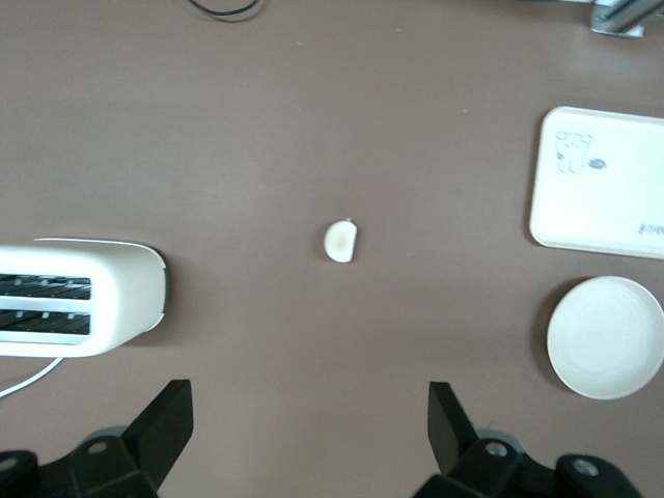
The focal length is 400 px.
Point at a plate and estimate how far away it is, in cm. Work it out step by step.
Position in the image: (605, 339)
Edge pixels: (605, 276), (605, 398)
Size in the image = 398 - 276 = 122 px
Actual size ≈ 20.1 cm
Distance from the camera = focal length * actual size / size in the image = 400 * 20.1 / 122 = 65.9 cm
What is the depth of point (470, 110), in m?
0.629
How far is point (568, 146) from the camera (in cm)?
63.4
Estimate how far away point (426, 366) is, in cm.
65.0
